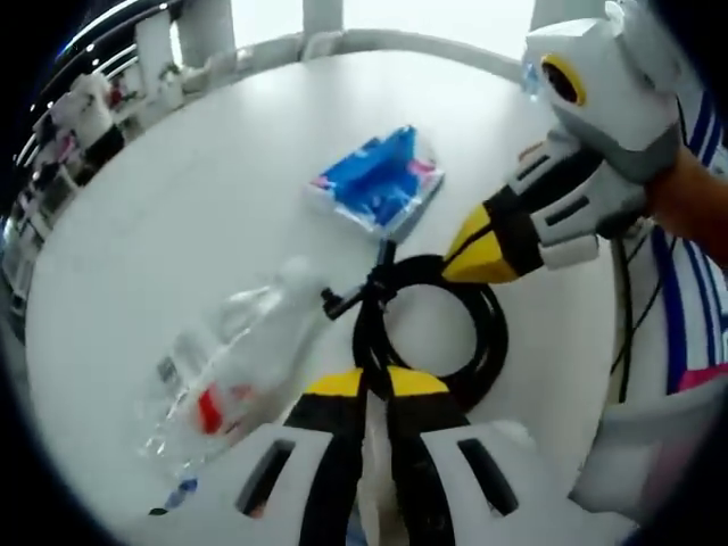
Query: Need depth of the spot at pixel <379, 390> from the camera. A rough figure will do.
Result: 13 cm
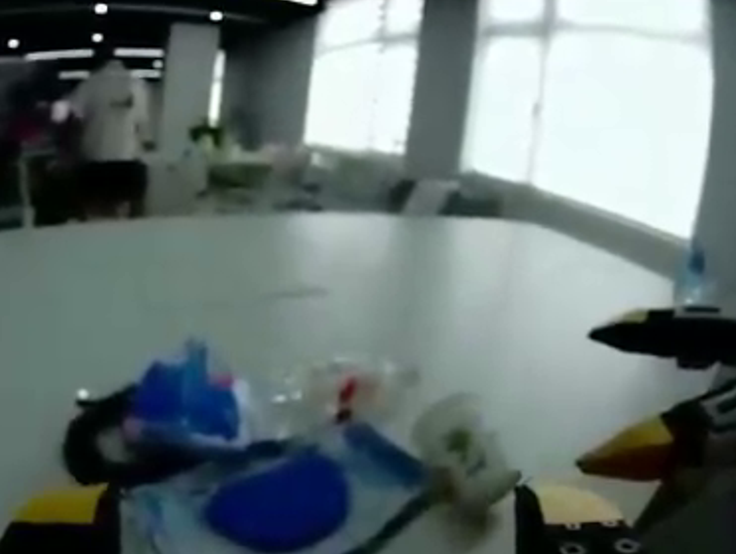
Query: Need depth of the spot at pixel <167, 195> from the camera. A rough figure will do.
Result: 290 cm
